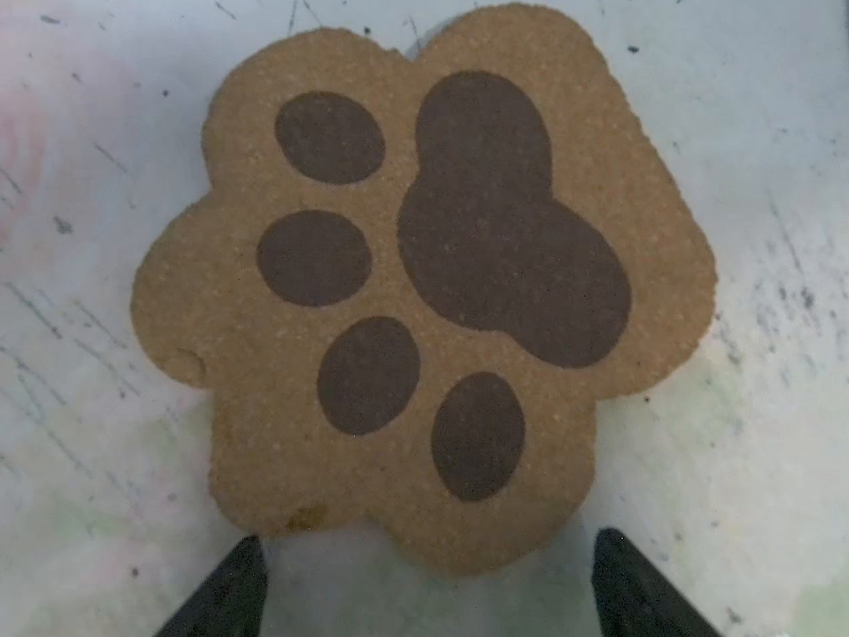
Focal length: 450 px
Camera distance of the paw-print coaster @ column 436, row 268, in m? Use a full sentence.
Seen from the camera, the paw-print coaster @ column 436, row 268 lies at a depth of 0.101 metres.
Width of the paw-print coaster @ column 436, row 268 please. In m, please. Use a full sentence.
A gripper closing on the paw-print coaster @ column 436, row 268 needs an opening of about 0.114 metres.
